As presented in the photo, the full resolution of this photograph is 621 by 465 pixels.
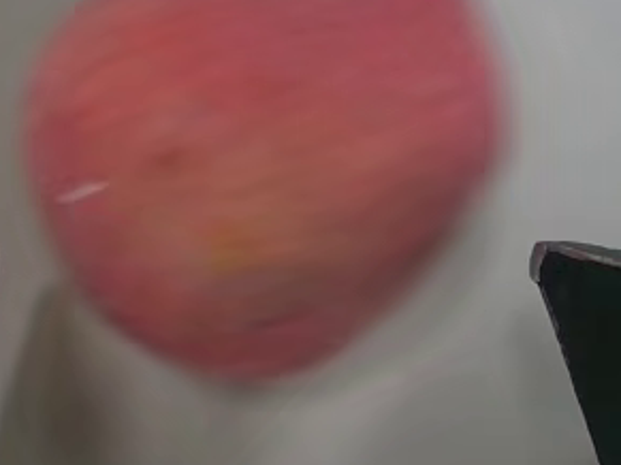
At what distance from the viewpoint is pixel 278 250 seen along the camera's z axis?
0.112 m

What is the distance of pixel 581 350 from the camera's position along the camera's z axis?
0.099 metres

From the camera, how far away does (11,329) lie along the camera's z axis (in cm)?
11.5

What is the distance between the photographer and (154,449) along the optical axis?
0.120m

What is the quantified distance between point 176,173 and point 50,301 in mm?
29

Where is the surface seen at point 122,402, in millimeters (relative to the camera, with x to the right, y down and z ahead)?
(-27, 24, 119)

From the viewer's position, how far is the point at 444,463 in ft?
0.443

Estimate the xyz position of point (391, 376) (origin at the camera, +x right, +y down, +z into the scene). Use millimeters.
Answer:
(12, 22, 133)

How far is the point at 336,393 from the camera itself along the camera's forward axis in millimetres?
131

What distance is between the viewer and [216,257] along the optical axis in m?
0.110

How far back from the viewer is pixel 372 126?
10.8cm

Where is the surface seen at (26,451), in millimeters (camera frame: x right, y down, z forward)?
(-39, 30, 113)

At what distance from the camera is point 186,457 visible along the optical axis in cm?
12.1
